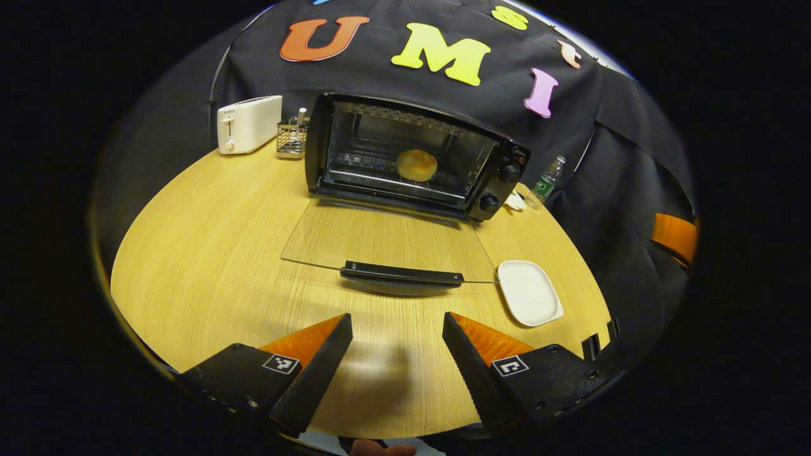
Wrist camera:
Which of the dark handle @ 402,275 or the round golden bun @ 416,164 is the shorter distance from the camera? Pretty sure it's the dark handle.
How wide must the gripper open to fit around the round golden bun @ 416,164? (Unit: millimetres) 65mm
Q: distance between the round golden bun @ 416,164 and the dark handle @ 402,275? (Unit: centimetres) It comes to 19.1cm.
